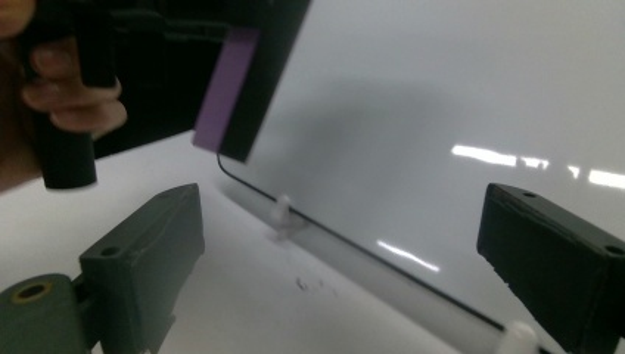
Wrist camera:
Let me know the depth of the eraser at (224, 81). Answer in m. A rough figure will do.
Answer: 0.14
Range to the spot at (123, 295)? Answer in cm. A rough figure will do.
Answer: 6
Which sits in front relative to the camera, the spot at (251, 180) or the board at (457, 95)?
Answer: board at (457, 95)
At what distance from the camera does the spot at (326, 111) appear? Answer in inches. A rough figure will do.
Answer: 10
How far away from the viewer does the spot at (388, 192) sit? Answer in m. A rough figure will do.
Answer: 0.20
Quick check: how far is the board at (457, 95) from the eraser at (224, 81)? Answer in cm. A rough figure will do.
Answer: 13
